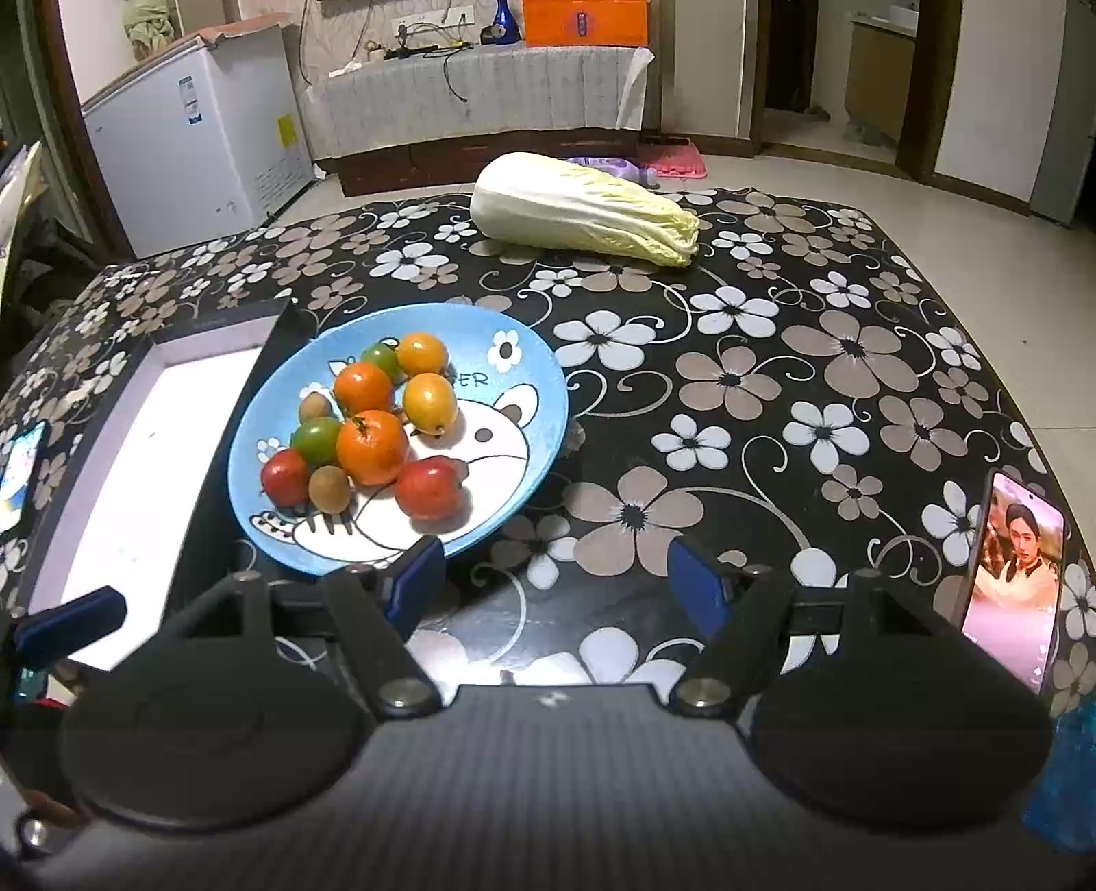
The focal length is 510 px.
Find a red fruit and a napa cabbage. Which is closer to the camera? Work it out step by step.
Red fruit: at (429, 486), depth ≈ 23.8 cm
Napa cabbage: at (583, 205), depth ≈ 39.9 cm
Comparison: 23.8 < 39.9
Closer to the camera: red fruit
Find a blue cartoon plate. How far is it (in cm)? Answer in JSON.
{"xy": [540, 383], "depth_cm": 29.7}
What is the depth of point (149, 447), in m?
0.31
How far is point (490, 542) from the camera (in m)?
0.26
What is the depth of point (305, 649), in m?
0.20
